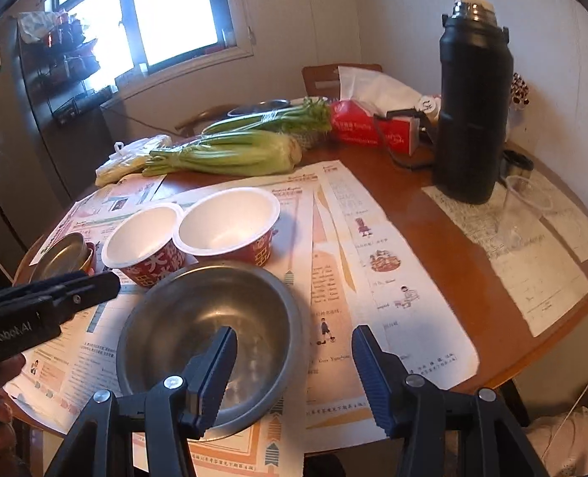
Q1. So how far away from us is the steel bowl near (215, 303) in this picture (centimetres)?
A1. 21.4 centimetres

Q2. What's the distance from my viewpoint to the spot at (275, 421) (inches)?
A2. 5.7 inches

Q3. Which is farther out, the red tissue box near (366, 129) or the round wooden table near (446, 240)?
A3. the red tissue box

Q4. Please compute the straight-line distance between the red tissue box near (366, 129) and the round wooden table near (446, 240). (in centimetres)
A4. 27.0 centimetres

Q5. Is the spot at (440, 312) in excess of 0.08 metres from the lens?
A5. yes

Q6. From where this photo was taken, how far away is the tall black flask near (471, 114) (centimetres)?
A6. 23.3 centimetres

